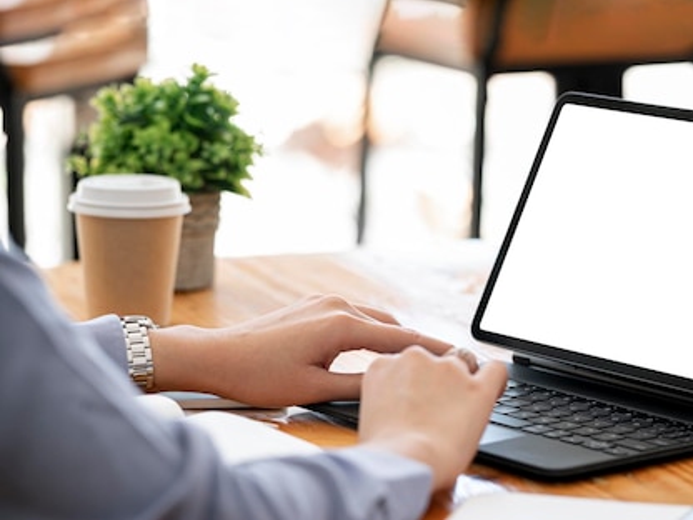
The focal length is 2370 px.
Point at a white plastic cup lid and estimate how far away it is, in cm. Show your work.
Location: (129, 197)
Endpoints: (69, 197), (187, 197)
Apparent span = 187 - 69 = 118 px
Real span ≈ 9.2 cm
Distance from the camera = focal length * real span / apparent span = 2370 * 9.2 / 118 = 184.8 cm
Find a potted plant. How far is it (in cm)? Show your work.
Location: (175, 152)
Endpoints: (132, 84), (212, 280)
Apparent span = sqrt((212 - 132)^2 + (280 - 84)^2) = 212 px
Real span ≈ 17.7 cm
Distance from the camera = focal length * real span / apparent span = 2370 * 17.7 / 212 = 197.9 cm
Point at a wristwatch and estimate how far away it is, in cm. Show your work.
Location: (139, 350)
Endpoints: (135, 315), (145, 390)
Apparent span = sqrt((145 - 135)^2 + (390 - 315)^2) = 76 px
Real span ≈ 5.1 cm
Distance from the camera = focal length * real span / apparent span = 2370 * 5.1 / 76 = 159.0 cm
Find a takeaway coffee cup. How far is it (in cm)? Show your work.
Location: (129, 242)
Endpoints: (127, 175), (132, 314)
Apparent span = sqrt((132 - 127)^2 + (314 - 175)^2) = 139 px
Real span ≈ 10.8 cm
Distance from the camera = focal length * real span / apparent span = 2370 * 10.8 / 139 = 184.1 cm
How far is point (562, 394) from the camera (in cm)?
159.5
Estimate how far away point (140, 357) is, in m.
1.59
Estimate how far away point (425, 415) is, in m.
1.41
